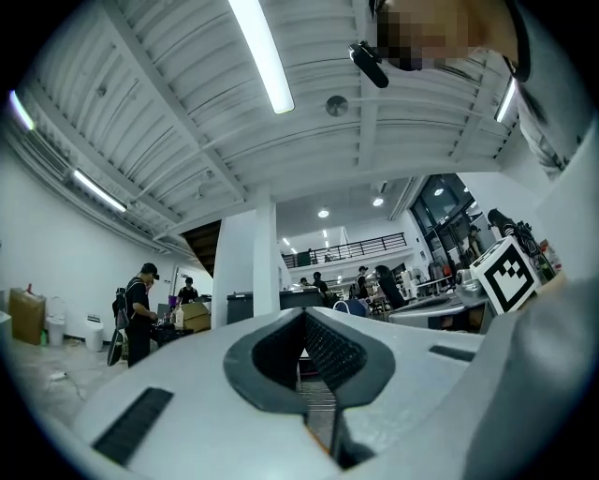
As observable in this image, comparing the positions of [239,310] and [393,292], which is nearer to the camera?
[393,292]

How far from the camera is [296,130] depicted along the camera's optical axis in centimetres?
143.5

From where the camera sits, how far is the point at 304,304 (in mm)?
1621

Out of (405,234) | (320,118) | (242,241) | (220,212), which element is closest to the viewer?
(320,118)

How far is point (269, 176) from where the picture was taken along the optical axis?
2.02m

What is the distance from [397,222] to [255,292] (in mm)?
8444

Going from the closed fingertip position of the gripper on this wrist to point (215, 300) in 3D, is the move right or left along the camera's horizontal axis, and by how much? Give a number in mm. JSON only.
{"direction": "left", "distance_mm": 1212}

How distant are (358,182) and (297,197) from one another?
3.172ft

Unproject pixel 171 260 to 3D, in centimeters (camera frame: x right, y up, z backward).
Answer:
(-392.8, -65.4, -338.2)

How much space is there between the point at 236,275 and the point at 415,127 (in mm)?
3576

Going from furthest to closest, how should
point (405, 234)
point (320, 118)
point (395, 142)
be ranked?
point (405, 234) → point (395, 142) → point (320, 118)

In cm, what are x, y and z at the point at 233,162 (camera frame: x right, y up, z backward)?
(-93.7, 105.5, -171.3)

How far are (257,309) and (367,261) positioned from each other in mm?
6698

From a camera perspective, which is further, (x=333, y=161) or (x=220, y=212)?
(x=220, y=212)

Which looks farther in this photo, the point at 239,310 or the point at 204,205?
the point at 204,205

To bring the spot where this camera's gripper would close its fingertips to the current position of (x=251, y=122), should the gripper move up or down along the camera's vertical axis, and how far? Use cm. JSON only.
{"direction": "up", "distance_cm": 135.3}

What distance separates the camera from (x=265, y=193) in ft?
6.66

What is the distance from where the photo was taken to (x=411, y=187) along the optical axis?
5.32 m

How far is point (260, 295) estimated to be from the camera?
1.41 metres

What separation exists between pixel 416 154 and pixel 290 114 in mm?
2021

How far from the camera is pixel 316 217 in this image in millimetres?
7091

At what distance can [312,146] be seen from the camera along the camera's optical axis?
5.417 ft

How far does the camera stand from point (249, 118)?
122.7 centimetres

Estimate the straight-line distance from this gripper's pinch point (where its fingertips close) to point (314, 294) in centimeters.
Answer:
169.7

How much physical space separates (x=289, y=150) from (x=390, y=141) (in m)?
1.43

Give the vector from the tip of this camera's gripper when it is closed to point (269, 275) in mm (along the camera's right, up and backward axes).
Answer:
(-357, -345, -1381)

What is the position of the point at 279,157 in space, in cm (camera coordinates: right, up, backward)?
(-29.6, 109.9, -175.9)
